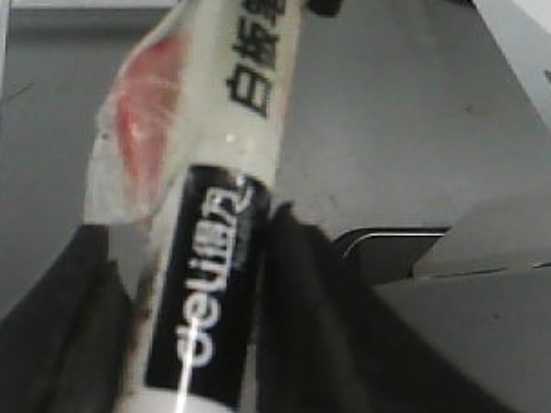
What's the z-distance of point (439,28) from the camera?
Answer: 49.2 inches
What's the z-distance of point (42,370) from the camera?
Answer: 3.3 inches
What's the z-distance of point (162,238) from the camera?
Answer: 4.4 inches
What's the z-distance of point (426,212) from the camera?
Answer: 46.3 inches
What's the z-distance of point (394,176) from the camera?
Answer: 46.6 inches
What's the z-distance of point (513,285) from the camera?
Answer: 26.9 inches
